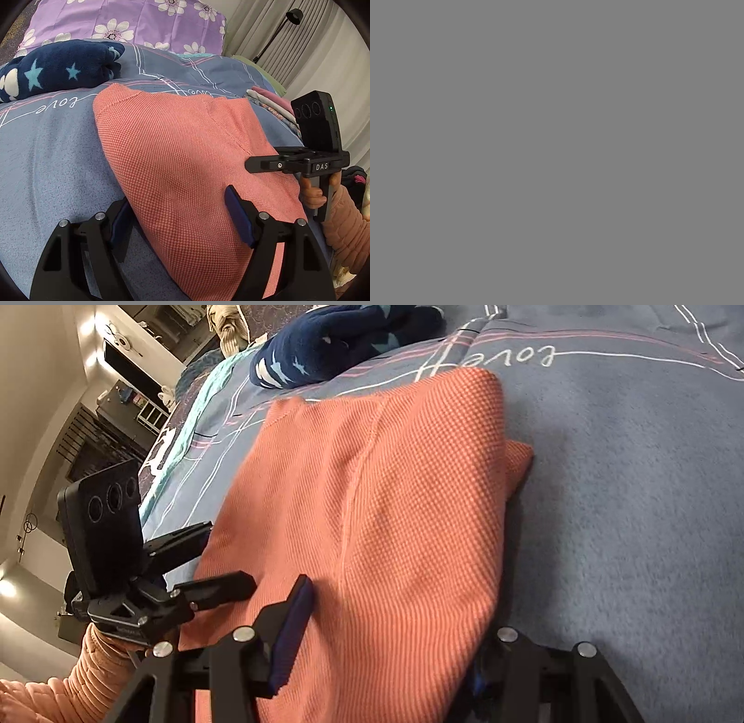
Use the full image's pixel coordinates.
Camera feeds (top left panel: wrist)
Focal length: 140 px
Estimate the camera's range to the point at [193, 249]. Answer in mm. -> The point at [193, 249] has a depth from the camera of 69 mm.
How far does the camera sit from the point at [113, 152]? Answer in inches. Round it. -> The estimated depth of the point at [113, 152] from the camera is 4 in.
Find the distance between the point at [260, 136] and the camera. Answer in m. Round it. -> The camera is separated from the point at [260, 136] by 0.18 m.
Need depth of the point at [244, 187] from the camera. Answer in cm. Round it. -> The point at [244, 187] lies at roughly 11 cm from the camera.
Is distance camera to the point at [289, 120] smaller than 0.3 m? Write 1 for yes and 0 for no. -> 0
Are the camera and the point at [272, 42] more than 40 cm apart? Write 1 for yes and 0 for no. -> 1
